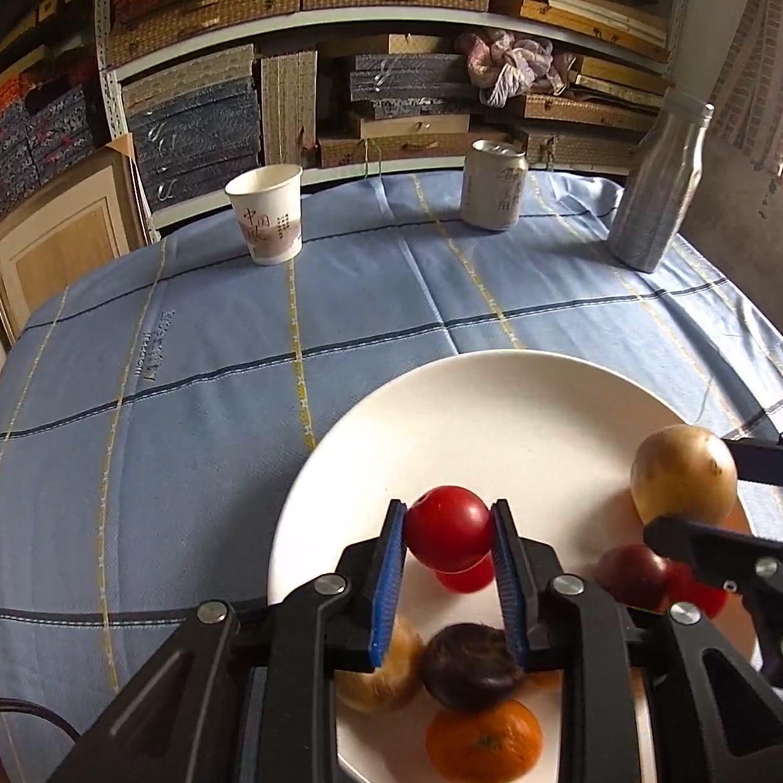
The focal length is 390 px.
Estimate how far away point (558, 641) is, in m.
0.066
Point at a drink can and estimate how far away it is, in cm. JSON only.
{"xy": [494, 185], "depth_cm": 33.3}
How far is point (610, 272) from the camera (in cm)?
36.0
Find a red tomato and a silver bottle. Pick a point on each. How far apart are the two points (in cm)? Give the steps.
Red tomato: at (448, 526), depth: about 10.6 cm
Silver bottle: at (658, 184), depth: about 29.5 cm
Gap across the image: about 33.8 cm
Depth gap = 29.5 - 10.6 = 18.9 cm
Distance = sqrt(gap across the image^2 + depth gap^2) = sqrt(33.8^2 + 18.9^2) = 38.7 cm
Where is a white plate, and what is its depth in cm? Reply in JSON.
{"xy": [516, 405], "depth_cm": 22.9}
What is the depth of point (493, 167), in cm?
31.8
